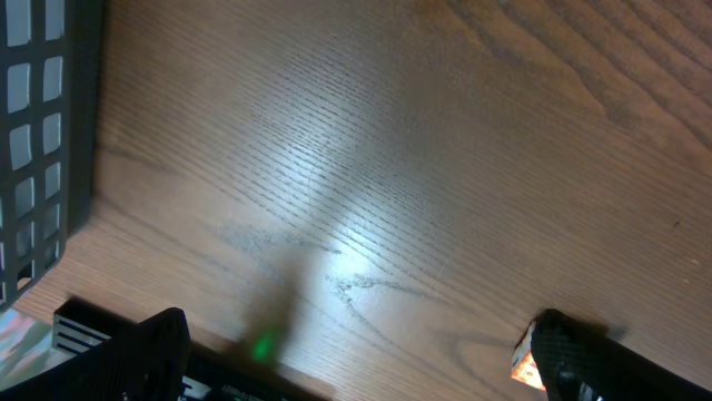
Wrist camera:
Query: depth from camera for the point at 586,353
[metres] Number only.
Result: 0.074
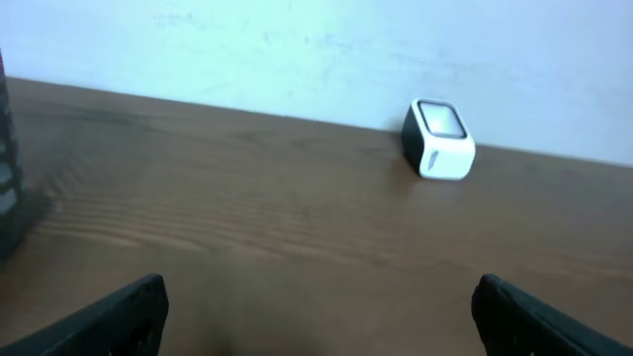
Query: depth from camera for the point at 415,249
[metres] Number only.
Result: 0.358
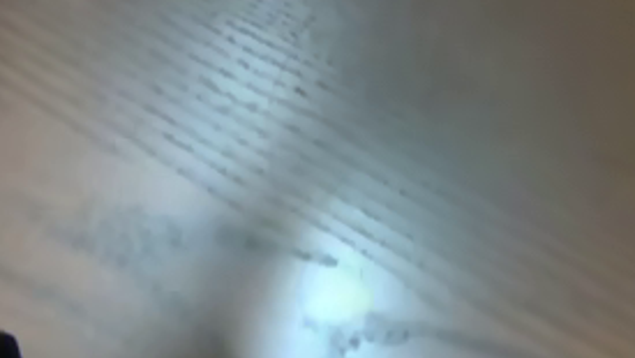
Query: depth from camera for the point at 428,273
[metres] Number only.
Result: 0.286
